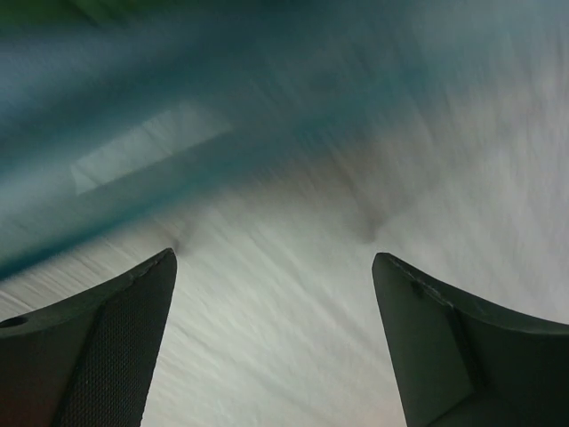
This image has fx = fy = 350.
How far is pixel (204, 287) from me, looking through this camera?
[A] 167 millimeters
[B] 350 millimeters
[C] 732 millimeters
A
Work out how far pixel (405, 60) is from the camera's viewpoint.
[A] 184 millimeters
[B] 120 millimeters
B
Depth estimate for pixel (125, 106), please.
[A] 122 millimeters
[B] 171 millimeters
A
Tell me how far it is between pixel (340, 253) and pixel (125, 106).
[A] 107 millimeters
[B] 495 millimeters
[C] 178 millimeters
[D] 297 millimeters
A
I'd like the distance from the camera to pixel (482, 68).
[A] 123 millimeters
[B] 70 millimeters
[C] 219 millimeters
A
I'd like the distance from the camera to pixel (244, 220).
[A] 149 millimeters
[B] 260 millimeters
A
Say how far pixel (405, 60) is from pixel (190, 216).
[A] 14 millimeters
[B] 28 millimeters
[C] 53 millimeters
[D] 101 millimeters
D
